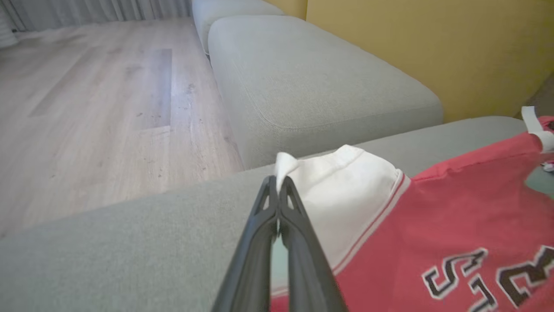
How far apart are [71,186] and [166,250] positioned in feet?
2.620

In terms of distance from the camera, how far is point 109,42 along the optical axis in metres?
1.906

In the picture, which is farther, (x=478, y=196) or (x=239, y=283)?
(x=478, y=196)

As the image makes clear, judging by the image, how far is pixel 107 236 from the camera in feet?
0.769

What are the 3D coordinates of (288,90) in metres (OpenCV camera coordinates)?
(0.031, -0.185, 0.525)

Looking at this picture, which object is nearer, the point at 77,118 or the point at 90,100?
the point at 77,118

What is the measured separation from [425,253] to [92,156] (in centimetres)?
110.5

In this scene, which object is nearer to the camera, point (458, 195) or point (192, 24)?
point (458, 195)

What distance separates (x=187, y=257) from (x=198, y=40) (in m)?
2.285

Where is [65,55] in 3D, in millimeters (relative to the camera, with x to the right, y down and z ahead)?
(-1745, -904, 1649)

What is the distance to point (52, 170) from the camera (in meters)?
0.774

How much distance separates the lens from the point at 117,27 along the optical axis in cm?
231.4

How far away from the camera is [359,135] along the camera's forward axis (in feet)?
1.651

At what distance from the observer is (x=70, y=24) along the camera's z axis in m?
2.370

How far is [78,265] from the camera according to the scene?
208mm

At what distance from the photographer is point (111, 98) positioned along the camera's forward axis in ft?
3.849

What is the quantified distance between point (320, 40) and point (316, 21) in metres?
0.489
